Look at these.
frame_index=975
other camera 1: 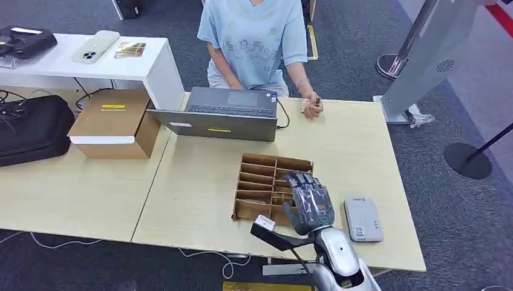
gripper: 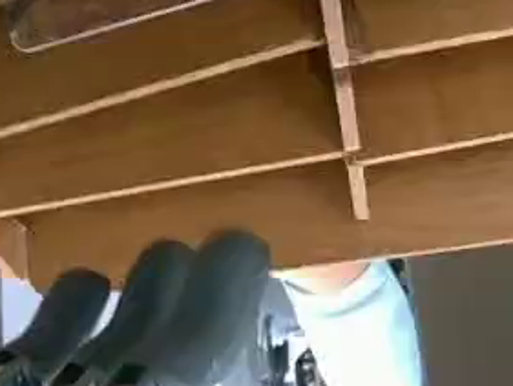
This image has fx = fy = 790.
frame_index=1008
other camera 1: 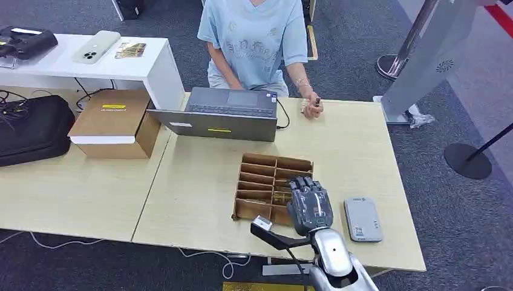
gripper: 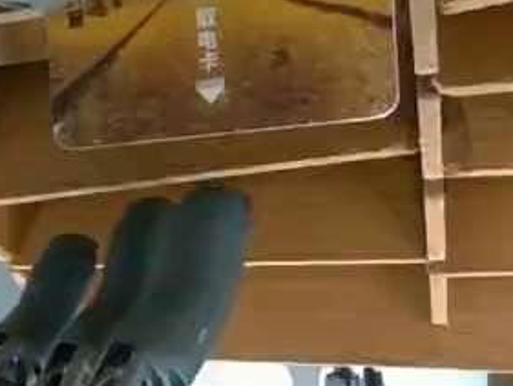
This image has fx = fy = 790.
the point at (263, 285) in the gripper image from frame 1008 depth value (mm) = 207
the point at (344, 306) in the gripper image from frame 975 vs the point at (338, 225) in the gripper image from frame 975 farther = point at (344, 306) in the gripper image from frame 975
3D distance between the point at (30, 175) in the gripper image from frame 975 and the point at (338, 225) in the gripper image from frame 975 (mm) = 83
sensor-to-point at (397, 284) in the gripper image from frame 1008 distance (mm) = 201
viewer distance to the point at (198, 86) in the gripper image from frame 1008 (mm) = 128
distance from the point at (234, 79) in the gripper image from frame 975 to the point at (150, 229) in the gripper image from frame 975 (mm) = 51
